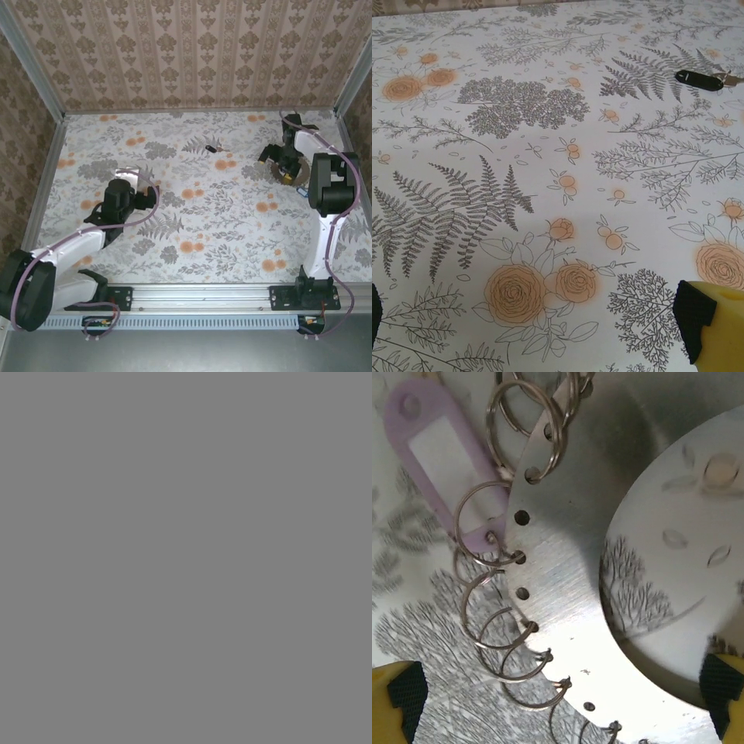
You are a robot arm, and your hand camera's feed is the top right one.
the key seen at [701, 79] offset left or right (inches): right: 7.6
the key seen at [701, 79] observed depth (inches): 12.8
